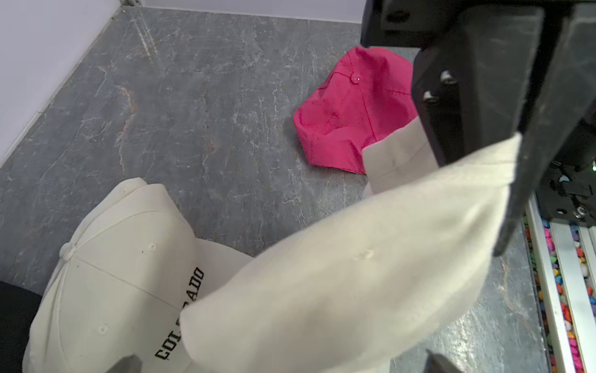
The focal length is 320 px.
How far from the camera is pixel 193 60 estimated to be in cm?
56.0

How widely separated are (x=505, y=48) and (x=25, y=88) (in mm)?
646

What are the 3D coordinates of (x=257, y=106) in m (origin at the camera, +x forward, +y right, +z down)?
(0.501, -0.064, -0.116)

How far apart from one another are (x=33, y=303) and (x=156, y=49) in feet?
1.419

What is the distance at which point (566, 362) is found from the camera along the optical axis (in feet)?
1.079

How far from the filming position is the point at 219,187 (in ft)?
1.394

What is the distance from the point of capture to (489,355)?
1.079 feet

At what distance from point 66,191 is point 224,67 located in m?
0.304

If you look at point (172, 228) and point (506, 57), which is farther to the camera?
point (172, 228)

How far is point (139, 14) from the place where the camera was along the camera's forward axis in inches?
24.96

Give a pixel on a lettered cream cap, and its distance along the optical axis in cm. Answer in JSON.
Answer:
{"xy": [111, 300], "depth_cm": 24.3}

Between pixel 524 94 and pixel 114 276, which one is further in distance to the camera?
pixel 114 276

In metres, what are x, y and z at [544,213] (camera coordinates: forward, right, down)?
(0.406, 0.291, 0.031)

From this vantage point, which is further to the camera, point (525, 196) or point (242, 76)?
point (242, 76)

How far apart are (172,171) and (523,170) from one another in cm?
41.3

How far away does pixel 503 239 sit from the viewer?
10.8 centimetres

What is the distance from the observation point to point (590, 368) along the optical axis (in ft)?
1.073

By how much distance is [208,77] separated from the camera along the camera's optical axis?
1.759 ft
